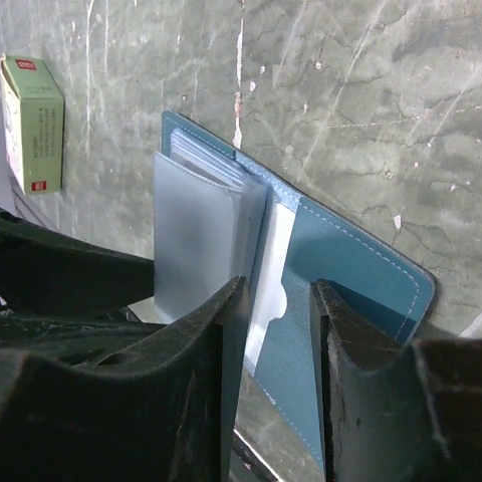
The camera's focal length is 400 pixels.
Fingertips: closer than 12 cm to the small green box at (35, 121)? No.
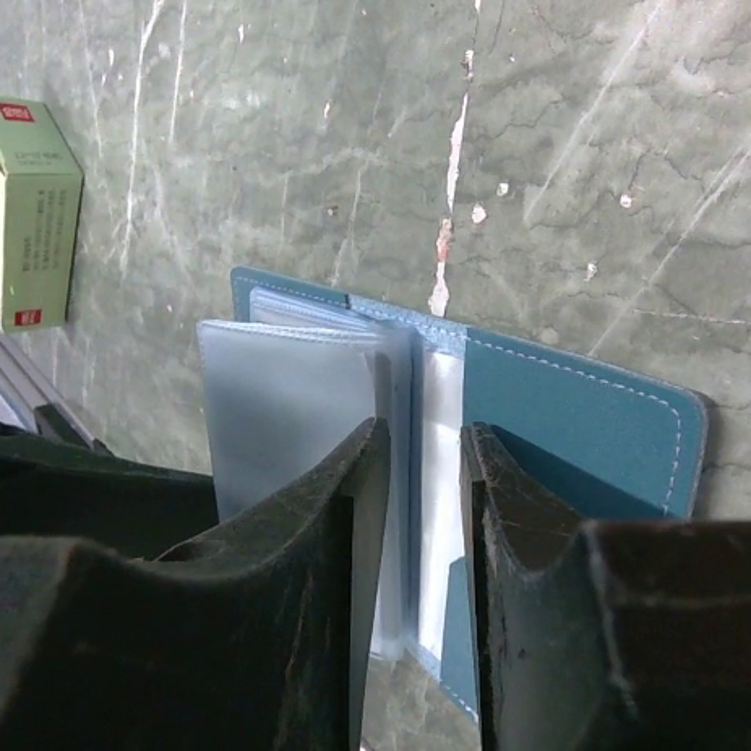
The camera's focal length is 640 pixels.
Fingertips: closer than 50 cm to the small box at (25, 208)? Yes.
